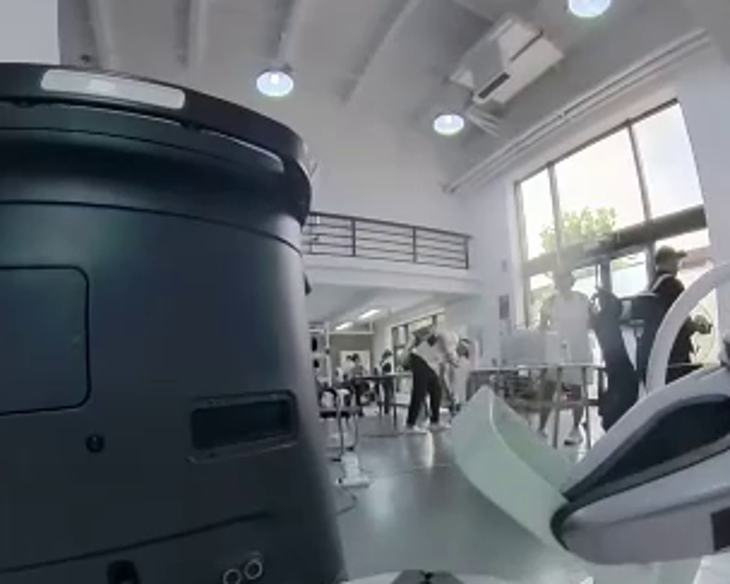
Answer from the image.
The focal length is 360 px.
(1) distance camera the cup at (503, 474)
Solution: 11.7 centimeters
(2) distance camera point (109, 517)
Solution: 25.3 centimeters
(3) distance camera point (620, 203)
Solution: 474.5 centimeters
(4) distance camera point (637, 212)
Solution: 448.5 centimeters
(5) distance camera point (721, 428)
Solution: 10.4 centimeters
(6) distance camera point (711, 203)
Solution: 312.3 centimeters
